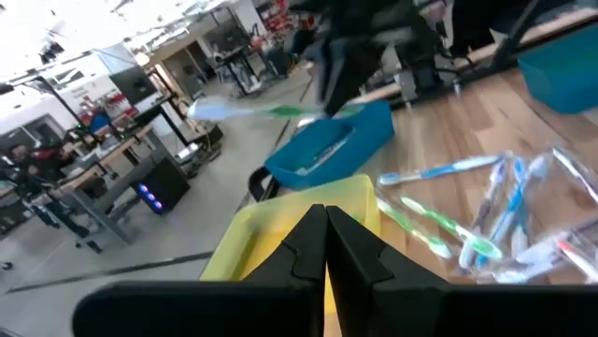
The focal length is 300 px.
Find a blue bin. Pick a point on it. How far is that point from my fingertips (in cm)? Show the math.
Where the fingertips would meet: at (328, 224), depth ≈ 11.0 cm
Blue bin: at (322, 162), depth ≈ 57.5 cm
Ahead = object depth - fingertip depth = 57.5 - 11.0 = 46.5 cm
Right of the fingertips ≈ 3.1 cm
Down from the fingertips ≈ -3.6 cm
Straight-line distance = √(ahead² + right² + down²) = √(46.5² + 3.1² + (-3.6)²) = 46.7 cm
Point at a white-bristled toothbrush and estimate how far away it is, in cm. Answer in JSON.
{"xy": [391, 178], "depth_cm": 53.0}
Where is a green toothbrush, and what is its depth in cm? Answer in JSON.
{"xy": [484, 247], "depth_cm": 32.6}
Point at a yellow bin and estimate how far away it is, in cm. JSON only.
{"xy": [264, 221], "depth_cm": 57.2}
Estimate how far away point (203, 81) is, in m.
5.864
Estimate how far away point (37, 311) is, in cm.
298.0
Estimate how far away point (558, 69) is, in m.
0.523
